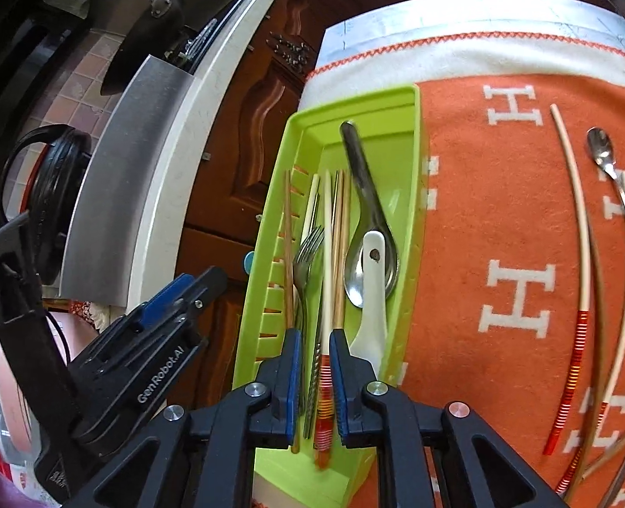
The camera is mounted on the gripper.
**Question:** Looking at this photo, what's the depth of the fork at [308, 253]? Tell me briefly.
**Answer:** Somewhere near 21.6 centimetres.

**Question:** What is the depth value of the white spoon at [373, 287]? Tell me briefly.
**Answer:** Somewhere near 15.7 centimetres.

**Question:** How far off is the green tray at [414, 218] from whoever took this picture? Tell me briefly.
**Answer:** 13.6 centimetres from the camera.

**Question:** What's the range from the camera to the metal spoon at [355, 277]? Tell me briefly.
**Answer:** Approximately 18.4 centimetres.

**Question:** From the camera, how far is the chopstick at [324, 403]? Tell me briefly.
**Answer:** About 17.6 centimetres from the camera.

